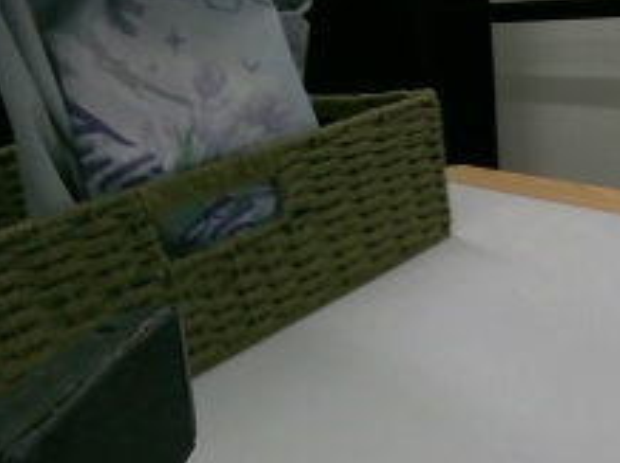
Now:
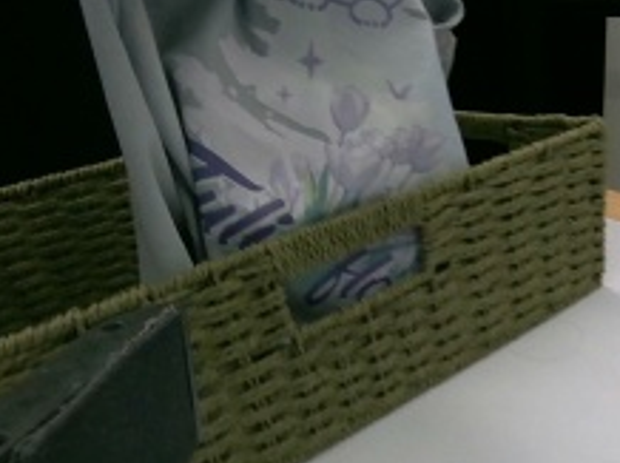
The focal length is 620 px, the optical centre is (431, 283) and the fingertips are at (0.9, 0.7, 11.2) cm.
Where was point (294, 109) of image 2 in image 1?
[161, 80]
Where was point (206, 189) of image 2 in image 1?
[85, 144]
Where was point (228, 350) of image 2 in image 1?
[109, 278]
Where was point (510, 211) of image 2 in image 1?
[355, 167]
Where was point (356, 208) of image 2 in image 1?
[217, 161]
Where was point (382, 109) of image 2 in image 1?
[237, 80]
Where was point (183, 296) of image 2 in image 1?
[64, 230]
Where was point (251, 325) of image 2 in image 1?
[128, 257]
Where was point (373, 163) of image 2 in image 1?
[231, 124]
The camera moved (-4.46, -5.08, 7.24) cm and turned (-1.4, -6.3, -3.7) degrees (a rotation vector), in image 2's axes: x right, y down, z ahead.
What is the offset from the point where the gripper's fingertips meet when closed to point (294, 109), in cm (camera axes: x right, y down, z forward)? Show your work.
Match in image 1: (161, 80)
Lens distortion: small
With the camera's turn undone = (161, 80) rotated by (1.4, 6.3, 3.7) degrees = (250, 57)
Parallax in y = 57 - 109 = -52 px
Pixels from centre = 57 - 283 = -226 px
Depth = (focal length * move down - pixels from centre * move ahead) / parallax = (620 * (-5.08) - (-226) * 7.24) / (-52) = (-3149.6 - (-1636.24)) / (-52) = -1513.36 / (-52) = 29.1 cm
Right of the camera = (x - centre x) * depth / focal length = (294 - 431) * 29.1 / 620 = -6.4 cm
Down from the camera = (y - centre y) * depth / focal length = (109 - 283) * 29.1 / 620 = -8.2 cm
Offset = (right, down, depth) - fingertips = (-6.4, -8.2, 29.1) - (0.9, 0.7, 11.2) = (-7.3, -8.9, 17.9) cm
Would closing now pinch that exact spot? no
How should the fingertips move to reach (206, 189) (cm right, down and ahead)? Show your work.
Match in image 1: (85, 144)
Lens distortion: small
With the camera's turn undone = (85, 144) rotated by (1.4, 6.3, 3.7) degrees = (177, 117)
Parallax in y = 117 - 189 = -72 px
Pixels from centre = 117 - 283 = -166 px
Depth = (focal length * move down - pixels from centre * move ahead) / parallax = (620 * (-5.08) - (-166) * 7.24) / (-72) = (-3149.6 - (-1201.84)) / (-72) = -1947.76 / (-72) = 27.1 cm
Right of the camera = (x - centre x) * depth / focal length = (206 - 431) * 27.1 / 620 = -9.8 cm
Down from the camera = (y - centre y) * depth / focal length = (189 - 283) * 27.1 / 620 = -4.1 cm
Offset = (right, down, depth) - fingertips = (-9.8, -4.1, 27.1) - (0.9, 0.7, 11.2) = (-10.7, -4.8, 15.9) cm
Would closing now pinch that exact spot? no
